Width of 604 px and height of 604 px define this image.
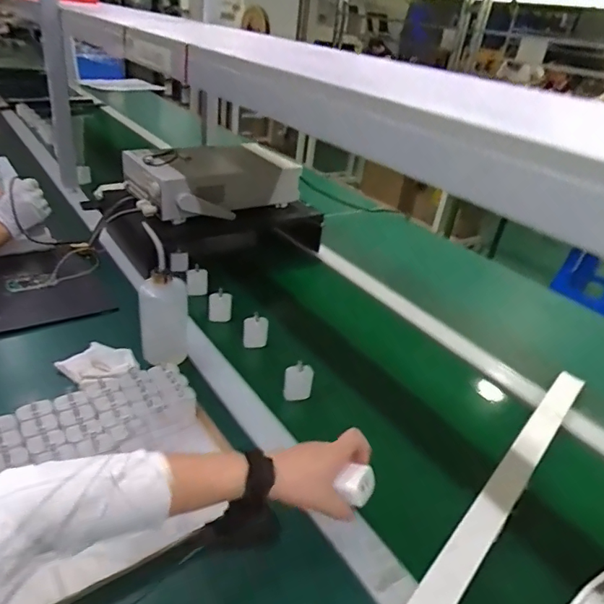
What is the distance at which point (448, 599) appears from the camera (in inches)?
19.76

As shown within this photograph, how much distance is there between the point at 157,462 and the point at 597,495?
0.602 meters

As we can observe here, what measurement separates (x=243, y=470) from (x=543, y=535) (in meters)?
0.407

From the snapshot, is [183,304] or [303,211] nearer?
[183,304]

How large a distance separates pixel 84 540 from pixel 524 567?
49.0 cm

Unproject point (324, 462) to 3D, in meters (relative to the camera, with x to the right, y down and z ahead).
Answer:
(0.023, 0.165, 0.504)

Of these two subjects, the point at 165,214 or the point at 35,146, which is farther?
the point at 35,146

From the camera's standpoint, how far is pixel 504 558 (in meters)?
0.583

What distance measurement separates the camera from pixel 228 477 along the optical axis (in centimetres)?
46.2

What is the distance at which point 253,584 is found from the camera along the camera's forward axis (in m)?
0.534

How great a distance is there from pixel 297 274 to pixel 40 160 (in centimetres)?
109.8

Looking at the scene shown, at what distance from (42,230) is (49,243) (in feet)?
0.098

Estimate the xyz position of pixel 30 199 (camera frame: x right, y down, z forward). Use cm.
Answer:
(-55.3, -21.0, 99.8)

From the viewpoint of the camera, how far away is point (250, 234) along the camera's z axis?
3.658 feet

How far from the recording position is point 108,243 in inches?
43.23

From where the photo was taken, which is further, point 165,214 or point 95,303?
point 165,214

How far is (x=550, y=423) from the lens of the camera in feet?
2.490

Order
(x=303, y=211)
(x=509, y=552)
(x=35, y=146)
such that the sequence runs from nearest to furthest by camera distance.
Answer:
(x=509, y=552) → (x=303, y=211) → (x=35, y=146)

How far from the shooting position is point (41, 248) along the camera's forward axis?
104.9 centimetres

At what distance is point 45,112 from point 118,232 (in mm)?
1312

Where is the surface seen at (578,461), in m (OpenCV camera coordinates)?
(0.406, 0.234, 0.718)

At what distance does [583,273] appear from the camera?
257.7 cm

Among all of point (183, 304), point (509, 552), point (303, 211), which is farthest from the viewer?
point (303, 211)
